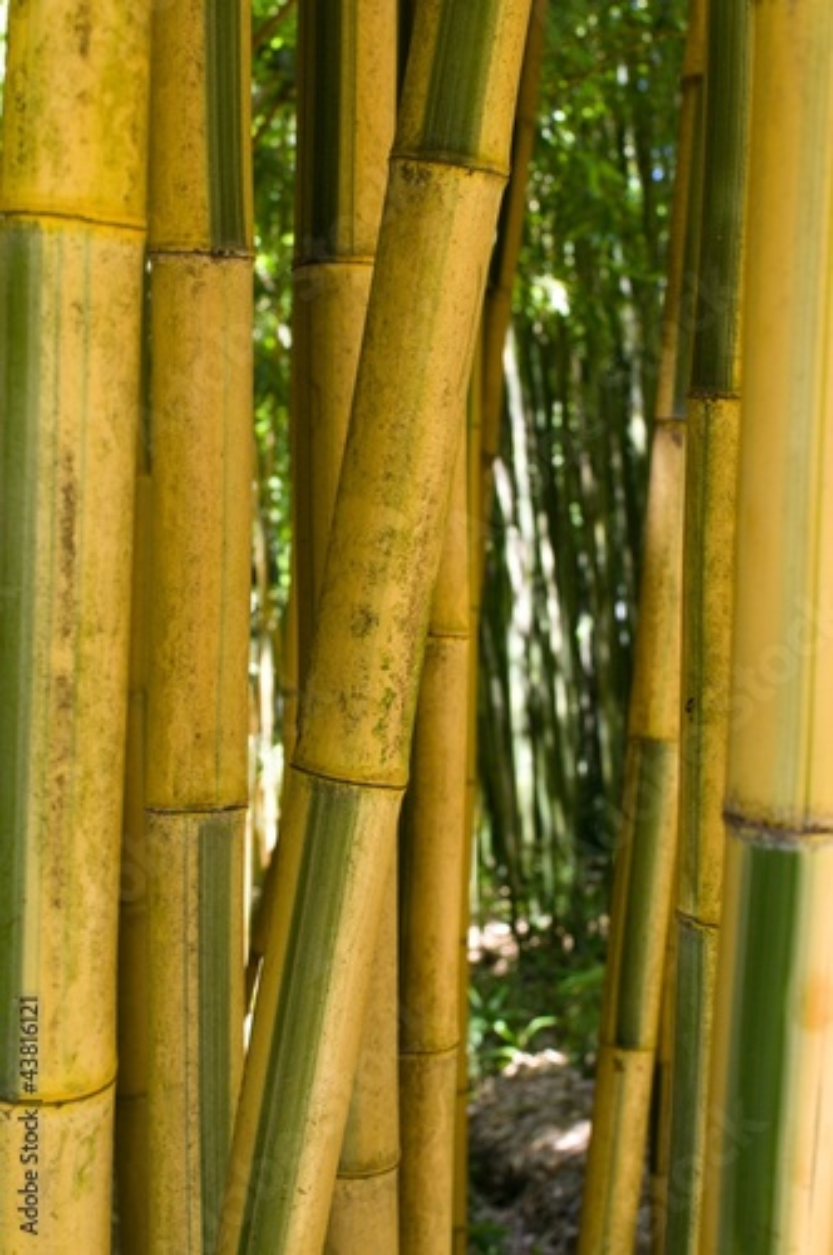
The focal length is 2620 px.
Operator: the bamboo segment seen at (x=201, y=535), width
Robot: 0.06 metres
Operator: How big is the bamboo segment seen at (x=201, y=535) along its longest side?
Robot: 0.35 metres
